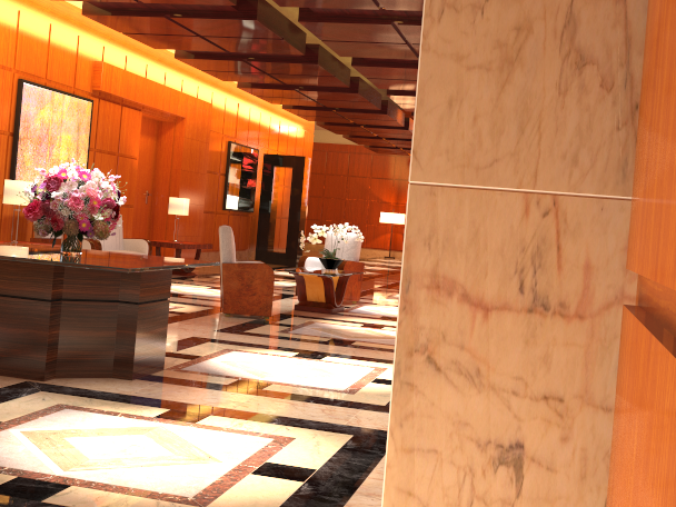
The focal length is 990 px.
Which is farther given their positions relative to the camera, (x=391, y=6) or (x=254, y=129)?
(x=254, y=129)

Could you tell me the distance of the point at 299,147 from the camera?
25984mm

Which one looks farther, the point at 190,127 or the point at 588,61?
the point at 190,127

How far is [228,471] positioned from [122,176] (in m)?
11.9

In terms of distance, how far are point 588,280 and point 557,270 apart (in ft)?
0.15

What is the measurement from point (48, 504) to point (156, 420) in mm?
1555

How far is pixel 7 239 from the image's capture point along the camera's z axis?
1249 cm

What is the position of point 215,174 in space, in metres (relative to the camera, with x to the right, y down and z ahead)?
(-2.50, -1.62, 19.89)

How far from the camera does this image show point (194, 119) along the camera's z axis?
59.1 feet

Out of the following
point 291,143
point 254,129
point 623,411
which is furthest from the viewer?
point 291,143

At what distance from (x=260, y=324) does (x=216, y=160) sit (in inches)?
402

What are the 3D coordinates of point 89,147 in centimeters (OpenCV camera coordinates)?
(-365, -156, 1430)

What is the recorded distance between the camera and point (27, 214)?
6.40 metres

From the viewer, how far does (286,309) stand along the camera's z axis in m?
11.9

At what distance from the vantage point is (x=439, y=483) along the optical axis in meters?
1.50

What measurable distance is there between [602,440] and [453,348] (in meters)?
0.25

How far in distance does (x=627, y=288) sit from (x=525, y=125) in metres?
0.28

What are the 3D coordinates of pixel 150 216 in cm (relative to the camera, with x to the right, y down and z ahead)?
(-341, -68, 1777)

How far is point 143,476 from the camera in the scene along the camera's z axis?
4098mm

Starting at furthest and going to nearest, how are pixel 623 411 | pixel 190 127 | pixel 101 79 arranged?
pixel 190 127, pixel 101 79, pixel 623 411

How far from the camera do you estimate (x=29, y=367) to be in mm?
5966

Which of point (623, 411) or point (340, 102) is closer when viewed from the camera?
point (623, 411)

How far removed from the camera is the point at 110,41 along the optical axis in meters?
14.8
